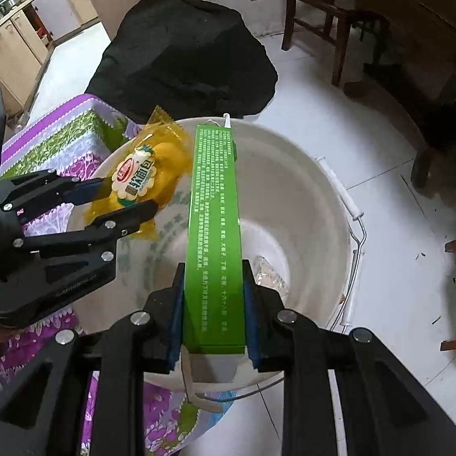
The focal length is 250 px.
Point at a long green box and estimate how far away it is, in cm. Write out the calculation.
Pixel: (214, 227)
Endpoints: (187, 239), (241, 239)
Size in the image = 241 - 187 = 54 px
Physical size ≈ 2.4 cm
Depth = focal length · physical size / size in the image = 250 · 2.4 / 54 = 11.1 cm
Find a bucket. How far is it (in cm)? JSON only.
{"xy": [314, 194], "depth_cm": 20.7}
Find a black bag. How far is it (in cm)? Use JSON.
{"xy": [183, 51], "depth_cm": 85.2}
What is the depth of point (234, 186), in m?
0.132
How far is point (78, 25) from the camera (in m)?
2.027
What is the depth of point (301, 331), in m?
0.069
